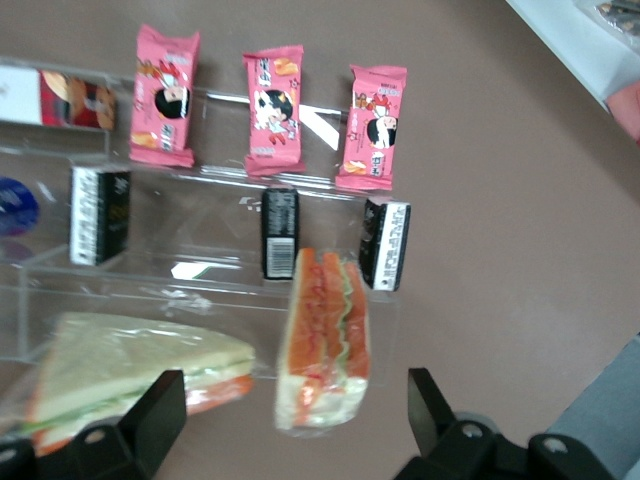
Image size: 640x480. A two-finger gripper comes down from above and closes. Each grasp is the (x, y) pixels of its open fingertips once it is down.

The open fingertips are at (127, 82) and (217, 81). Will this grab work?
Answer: Yes

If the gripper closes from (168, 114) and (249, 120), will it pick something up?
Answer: No

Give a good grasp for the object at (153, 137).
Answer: [[134, 68], [207, 127]]

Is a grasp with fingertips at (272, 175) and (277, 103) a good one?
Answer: No

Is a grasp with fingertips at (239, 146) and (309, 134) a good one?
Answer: Yes

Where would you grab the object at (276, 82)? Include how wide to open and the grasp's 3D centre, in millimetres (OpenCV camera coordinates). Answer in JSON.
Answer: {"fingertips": [[240, 113], [308, 114]], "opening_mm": 68, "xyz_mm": [-50, -127, 388]}

